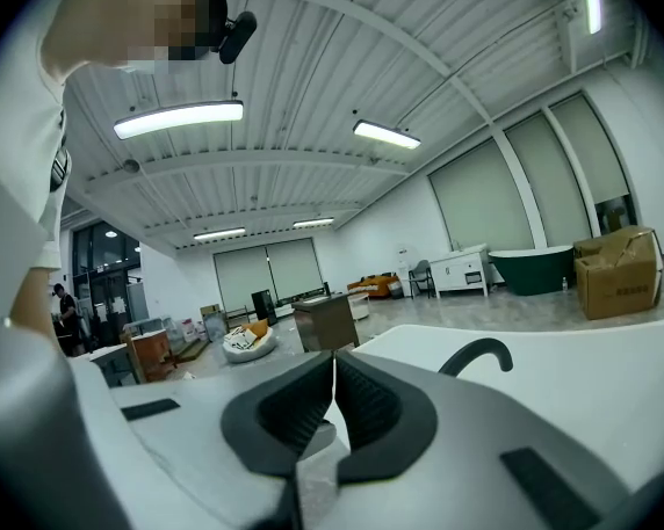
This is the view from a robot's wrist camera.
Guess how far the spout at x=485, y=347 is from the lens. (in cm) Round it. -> It's about 20 cm away.
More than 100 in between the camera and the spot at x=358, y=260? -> Yes
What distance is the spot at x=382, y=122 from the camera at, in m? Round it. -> Roughly 2.04 m from the viewpoint.
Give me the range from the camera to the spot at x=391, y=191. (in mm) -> The spot at x=391, y=191 sits about 4199 mm away.
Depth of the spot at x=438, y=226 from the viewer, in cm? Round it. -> It's about 334 cm away.
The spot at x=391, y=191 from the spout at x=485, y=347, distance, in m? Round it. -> Approximately 4.67 m.
